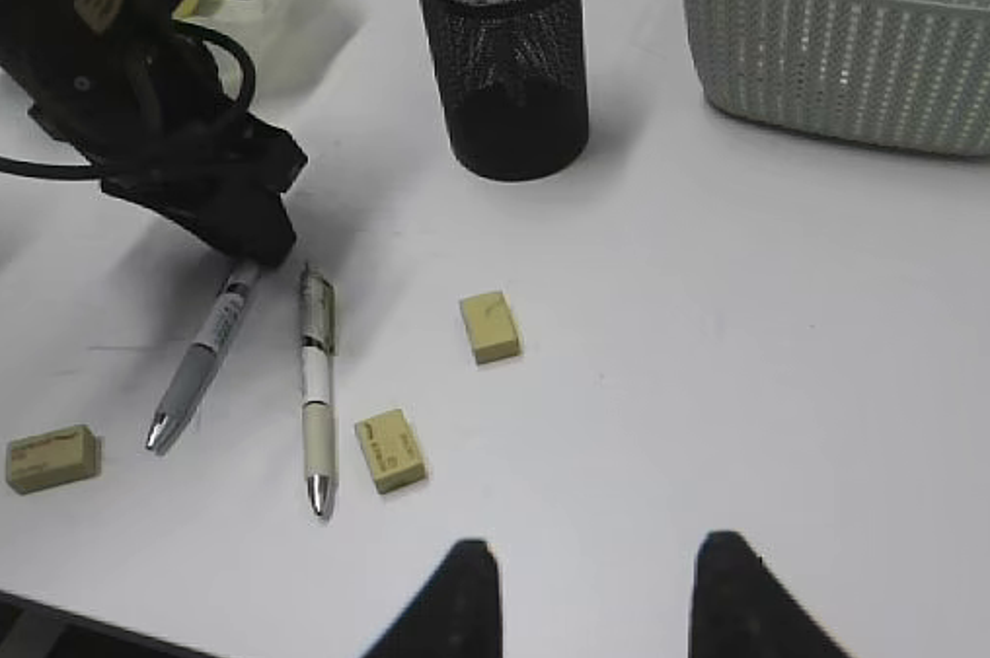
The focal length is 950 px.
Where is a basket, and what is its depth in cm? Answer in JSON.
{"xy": [940, 69], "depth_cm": 44.7}
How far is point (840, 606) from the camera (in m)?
0.346
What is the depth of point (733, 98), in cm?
50.2
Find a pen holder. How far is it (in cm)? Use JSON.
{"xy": [507, 39], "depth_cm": 43.9}
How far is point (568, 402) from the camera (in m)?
0.407
